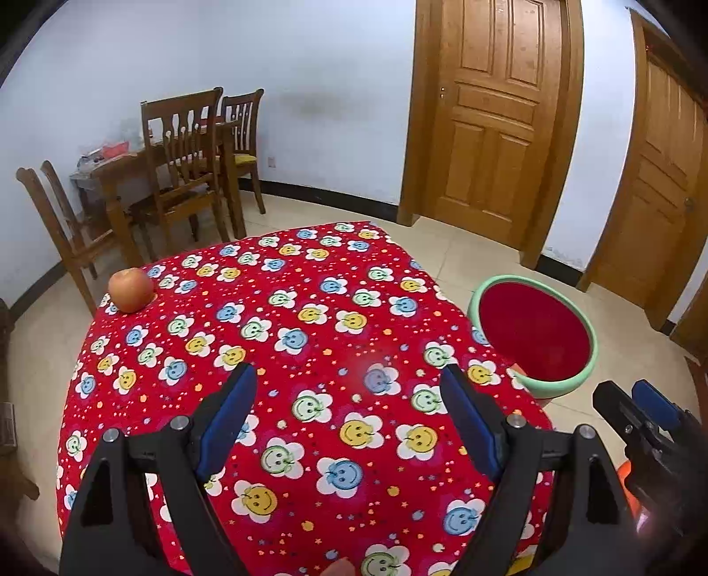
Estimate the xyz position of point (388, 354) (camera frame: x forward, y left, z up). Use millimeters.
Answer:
(286, -40, -66)

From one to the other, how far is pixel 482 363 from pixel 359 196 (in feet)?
5.706

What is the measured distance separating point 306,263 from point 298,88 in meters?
1.804

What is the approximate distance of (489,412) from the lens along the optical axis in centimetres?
7.7

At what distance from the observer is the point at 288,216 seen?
6.057 ft

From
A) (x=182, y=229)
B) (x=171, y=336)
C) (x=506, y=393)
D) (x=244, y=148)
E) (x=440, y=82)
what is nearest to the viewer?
(x=506, y=393)

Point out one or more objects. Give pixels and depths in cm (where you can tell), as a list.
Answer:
- red flowered tablecloth [287,328]: 31.1 cm
- small table [110,176]
- apple [130,289]: 29.8 cm

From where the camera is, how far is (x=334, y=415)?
0.229m

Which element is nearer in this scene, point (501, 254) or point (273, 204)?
point (501, 254)

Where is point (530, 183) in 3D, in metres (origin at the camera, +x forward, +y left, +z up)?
(1.358, -1.142, 0.702)

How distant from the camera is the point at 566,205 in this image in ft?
3.735

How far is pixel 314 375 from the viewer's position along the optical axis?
10.33 inches

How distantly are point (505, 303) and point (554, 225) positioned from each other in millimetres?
1291

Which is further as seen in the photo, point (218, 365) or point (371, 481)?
point (218, 365)

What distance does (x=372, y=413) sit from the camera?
231 mm

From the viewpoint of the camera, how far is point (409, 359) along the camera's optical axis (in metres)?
0.279

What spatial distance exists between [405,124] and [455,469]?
1.681 metres

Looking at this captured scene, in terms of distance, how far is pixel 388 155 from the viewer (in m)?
1.559
